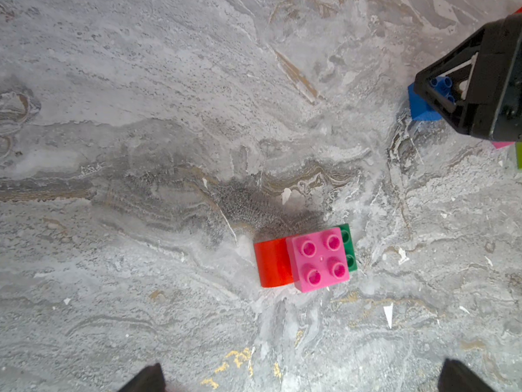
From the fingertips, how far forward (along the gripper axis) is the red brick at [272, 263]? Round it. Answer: 10 cm.
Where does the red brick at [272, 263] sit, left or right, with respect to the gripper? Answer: Left.
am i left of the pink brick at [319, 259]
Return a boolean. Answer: True
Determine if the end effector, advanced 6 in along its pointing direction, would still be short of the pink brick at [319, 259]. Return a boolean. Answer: False
